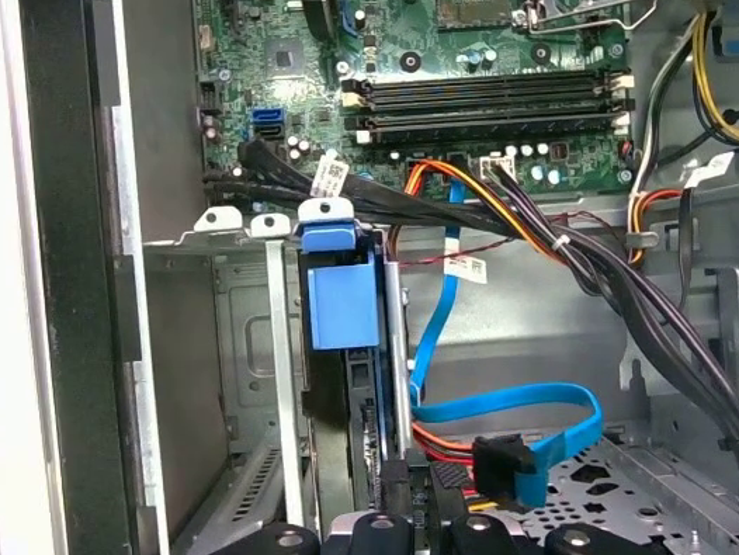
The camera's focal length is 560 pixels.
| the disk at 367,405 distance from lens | 7.3 in |
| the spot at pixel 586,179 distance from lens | 12.5 in |
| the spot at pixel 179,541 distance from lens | 8.4 in |
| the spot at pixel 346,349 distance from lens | 7.2 in |
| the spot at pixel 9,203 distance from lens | 13.4 in |
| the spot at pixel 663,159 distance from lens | 12.7 in |
